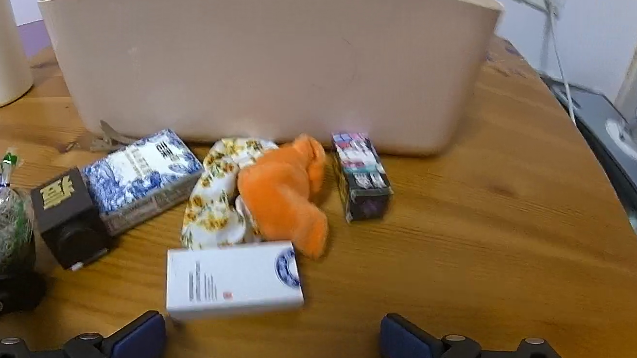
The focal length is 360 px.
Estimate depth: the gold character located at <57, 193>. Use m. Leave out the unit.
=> 0.162
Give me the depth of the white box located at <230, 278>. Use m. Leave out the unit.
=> 0.152
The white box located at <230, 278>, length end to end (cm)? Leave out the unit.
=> 5.7
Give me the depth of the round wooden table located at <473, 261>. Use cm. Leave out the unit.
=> 17.9
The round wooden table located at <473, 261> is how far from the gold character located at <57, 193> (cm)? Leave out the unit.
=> 22.6
